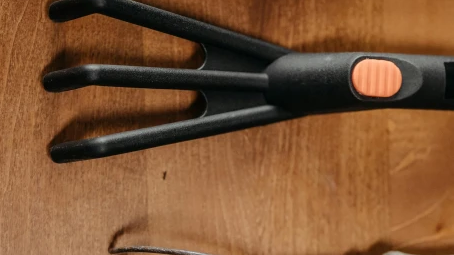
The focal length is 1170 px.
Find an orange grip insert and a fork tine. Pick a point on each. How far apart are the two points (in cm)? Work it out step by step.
Orange grip insert: pixel (376, 78), depth ≈ 61.8 cm
Fork tine: pixel (163, 23), depth ≈ 62.7 cm
Difference in the image plane ≈ 11.7 cm
Depth difference = 62.7 - 61.8 = 0.9 cm
Total distance = √(difference in the image plane² + depth difference²) = √(11.7² + 0.9²) = 11.7 cm
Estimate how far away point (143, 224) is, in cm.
65.4
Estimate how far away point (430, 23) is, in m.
0.685
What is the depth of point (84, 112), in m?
0.646
